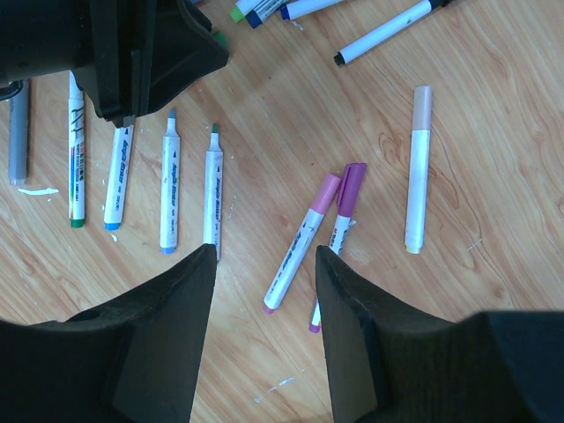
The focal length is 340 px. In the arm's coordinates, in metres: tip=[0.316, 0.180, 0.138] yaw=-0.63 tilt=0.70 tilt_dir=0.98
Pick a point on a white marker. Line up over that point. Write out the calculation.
White marker: pixel (424, 92)
Spot straight below the gripper: (276, 208)
Offset right in the image ≈ 0.105 m
Offset up in the image ≈ 0.085 m
Image right, in the arm's axes = (cos(yaw), sin(yaw)) = (cos(-0.63), sin(-0.63)) = (0.808, -0.589)
Image up, in the arm's axes = (-sin(yaw), cos(yaw)) = (0.589, 0.808)
Move = offset right × image right + offset up × image up = 0.105 × (0.808, -0.589) + 0.085 × (0.589, 0.808) = (0.135, 0.007) m
New position = tip + move = (0.316, 0.180) + (0.135, 0.007) = (0.451, 0.187) m
Distance to move = √(0.135² + 0.007²) = 0.135 m
Lined up already (within 0.02 m)? 0.135 ≥ 0.02, so no
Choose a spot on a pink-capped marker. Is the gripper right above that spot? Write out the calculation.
Pink-capped marker: pixel (323, 198)
Spot straight below the gripper: (276, 208)
Offset right in the image ≈ 0.037 m
Offset up in the image ≈ 0.009 m
Image right, in the arm's axes = (cos(yaw), sin(yaw)) = (cos(-0.63), sin(-0.63)) = (0.808, -0.589)
Image up, in the arm's axes = (-sin(yaw), cos(yaw)) = (0.589, 0.808)
Move = offset right × image right + offset up × image up = 0.037 × (0.808, -0.589) + 0.009 × (0.589, 0.808) = (0.035, -0.015) m
New position = tip + move = (0.316, 0.180) + (0.035, -0.015) = (0.351, 0.165) m
Distance to move = √(0.035² + (-0.015)²) = 0.038 m
Lined up (within 0.02 m)? 0.038 ≥ 0.02, so no
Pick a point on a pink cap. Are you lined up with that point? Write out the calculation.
Pink cap: pixel (331, 181)
Spot straight below the gripper: (276, 208)
Offset right in the image ≈ 0.042 m
Offset up in the image ≈ 0.022 m
Image right, in the arm's axes = (cos(yaw), sin(yaw)) = (cos(-0.63), sin(-0.63)) = (0.808, -0.589)
Image up, in the arm's axes = (-sin(yaw), cos(yaw)) = (0.589, 0.808)
Move = offset right × image right + offset up × image up = 0.042 × (0.808, -0.589) + 0.022 × (0.589, 0.808) = (0.047, -0.007) m
New position = tip + move = (0.316, 0.180) + (0.047, -0.007) = (0.363, 0.173) m
Distance to move = √(0.047² + (-0.007)²) = 0.048 m
Lined up (within 0.02 m)? 0.048 ≥ 0.02, so no
